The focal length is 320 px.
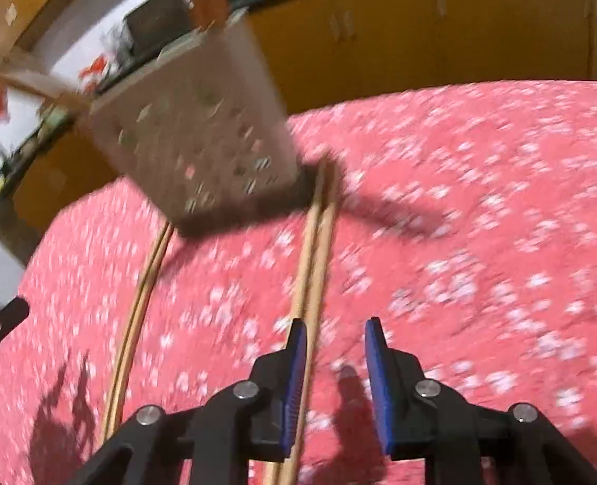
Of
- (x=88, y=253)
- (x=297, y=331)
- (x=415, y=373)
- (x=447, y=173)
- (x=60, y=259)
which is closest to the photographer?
(x=415, y=373)

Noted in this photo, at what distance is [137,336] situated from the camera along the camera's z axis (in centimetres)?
22.4

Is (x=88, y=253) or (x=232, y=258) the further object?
(x=88, y=253)

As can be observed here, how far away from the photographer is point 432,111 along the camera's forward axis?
0.270 m

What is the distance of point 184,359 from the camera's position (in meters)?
0.192

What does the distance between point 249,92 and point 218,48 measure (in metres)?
0.034

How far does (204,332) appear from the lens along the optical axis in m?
0.200

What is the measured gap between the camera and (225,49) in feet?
0.498

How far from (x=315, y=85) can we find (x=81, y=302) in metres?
1.240

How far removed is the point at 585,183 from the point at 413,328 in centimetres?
16.7

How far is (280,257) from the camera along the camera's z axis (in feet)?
0.714

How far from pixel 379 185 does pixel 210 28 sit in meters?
0.157

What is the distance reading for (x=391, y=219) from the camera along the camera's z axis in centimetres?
20.3

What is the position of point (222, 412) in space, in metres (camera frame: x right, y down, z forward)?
(-0.020, 0.043, 0.072)

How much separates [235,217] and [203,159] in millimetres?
58

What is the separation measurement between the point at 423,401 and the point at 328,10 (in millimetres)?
1311

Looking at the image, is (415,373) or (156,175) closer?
(415,373)

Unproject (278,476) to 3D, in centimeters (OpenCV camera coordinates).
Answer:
(-1.3, 11.1, 12.4)

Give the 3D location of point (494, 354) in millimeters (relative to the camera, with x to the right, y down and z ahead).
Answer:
(91, 53, 125)

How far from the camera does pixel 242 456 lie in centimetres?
6.1

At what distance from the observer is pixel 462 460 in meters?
0.051

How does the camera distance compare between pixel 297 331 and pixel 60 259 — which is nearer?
pixel 297 331

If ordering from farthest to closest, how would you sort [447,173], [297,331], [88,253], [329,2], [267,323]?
[329,2]
[88,253]
[447,173]
[267,323]
[297,331]
